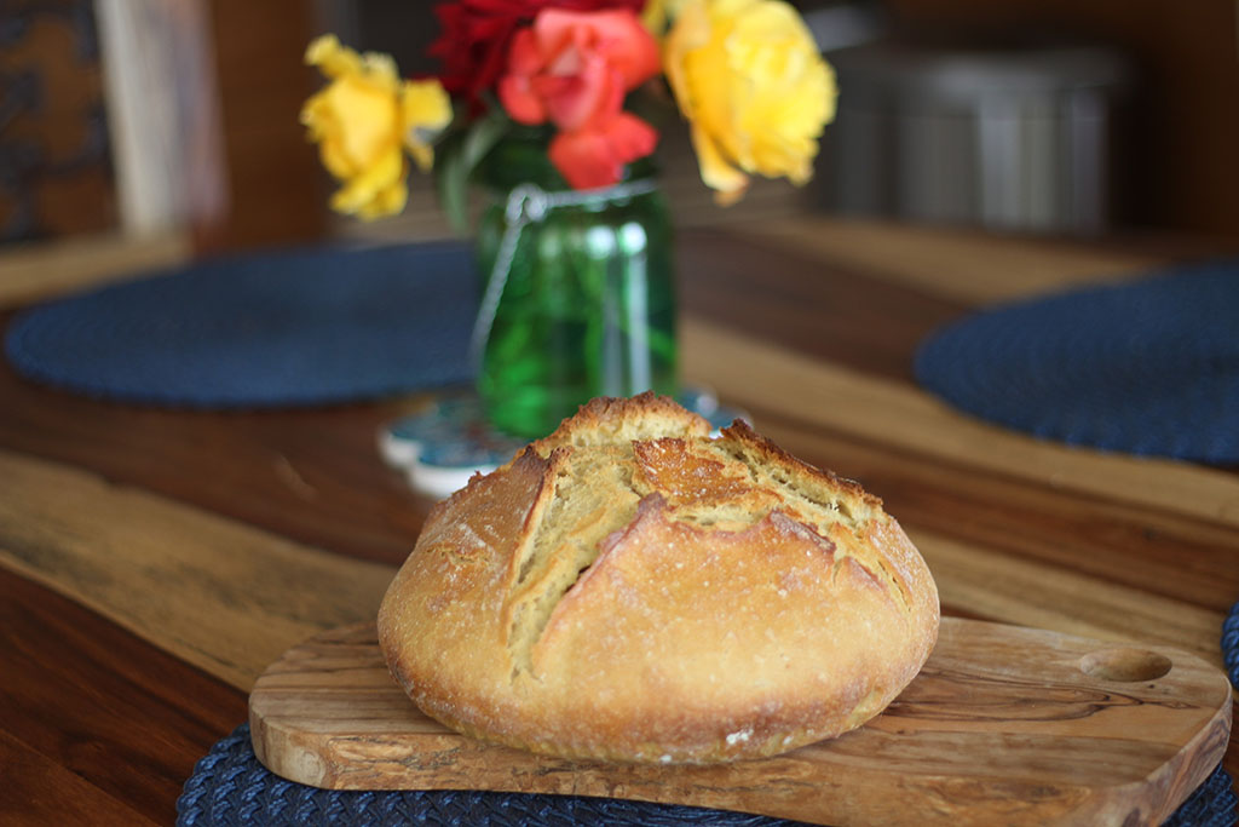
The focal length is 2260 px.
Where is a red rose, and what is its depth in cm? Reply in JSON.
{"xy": [582, 90], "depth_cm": 108.4}
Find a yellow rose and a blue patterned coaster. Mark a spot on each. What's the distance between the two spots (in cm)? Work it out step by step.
Yellow rose: pixel (370, 126), depth ≈ 114.3 cm
Blue patterned coaster: pixel (478, 446), depth ≈ 118.9 cm
Offset across the image ≈ 17.0 cm
Depth offset = 118.9 - 114.3 = 4.6 cm
Total distance = √(offset across the image² + depth offset²) = √(17.0² + 4.6²) = 17.6 cm
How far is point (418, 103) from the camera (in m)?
1.133
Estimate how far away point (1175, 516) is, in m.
1.097
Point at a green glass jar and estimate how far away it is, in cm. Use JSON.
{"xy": [569, 292], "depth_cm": 116.8}
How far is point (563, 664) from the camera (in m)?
0.844
